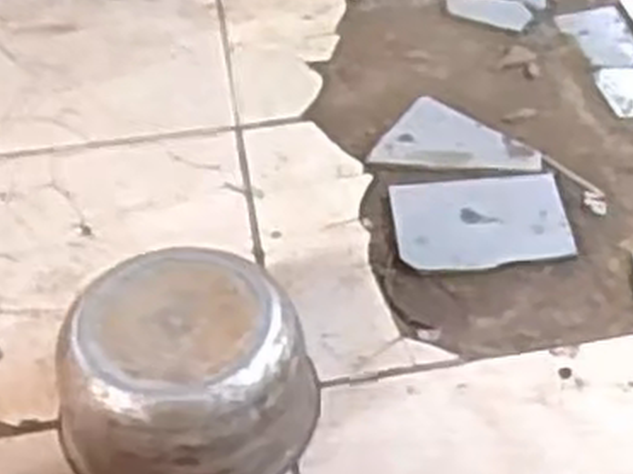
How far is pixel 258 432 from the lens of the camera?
3.086 ft

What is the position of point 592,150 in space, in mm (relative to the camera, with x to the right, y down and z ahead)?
(329, -103, 1288)

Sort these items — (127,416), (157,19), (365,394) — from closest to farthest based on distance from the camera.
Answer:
(127,416), (365,394), (157,19)

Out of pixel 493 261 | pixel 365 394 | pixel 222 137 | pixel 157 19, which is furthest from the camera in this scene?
pixel 157 19

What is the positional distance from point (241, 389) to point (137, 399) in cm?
8.2

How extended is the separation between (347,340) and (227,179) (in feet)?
0.895

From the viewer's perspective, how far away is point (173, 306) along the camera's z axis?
97.1 centimetres

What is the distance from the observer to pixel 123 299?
98.0cm

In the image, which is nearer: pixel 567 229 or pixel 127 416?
pixel 127 416

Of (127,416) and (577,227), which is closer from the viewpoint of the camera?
(127,416)

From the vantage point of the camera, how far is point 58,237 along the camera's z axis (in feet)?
3.923

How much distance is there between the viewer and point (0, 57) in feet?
4.643

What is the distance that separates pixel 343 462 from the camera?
0.982m

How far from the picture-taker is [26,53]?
1417 mm

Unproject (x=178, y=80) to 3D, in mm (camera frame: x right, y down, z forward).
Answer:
(-171, -195, 1393)

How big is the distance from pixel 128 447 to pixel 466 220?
462 mm

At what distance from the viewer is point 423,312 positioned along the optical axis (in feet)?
3.642

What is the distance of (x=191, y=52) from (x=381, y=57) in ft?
0.795

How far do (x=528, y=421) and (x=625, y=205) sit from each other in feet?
1.106

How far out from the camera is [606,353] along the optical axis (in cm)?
105.6

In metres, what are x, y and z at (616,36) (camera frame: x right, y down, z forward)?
(0.401, -0.268, 1.439)

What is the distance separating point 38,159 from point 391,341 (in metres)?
0.489
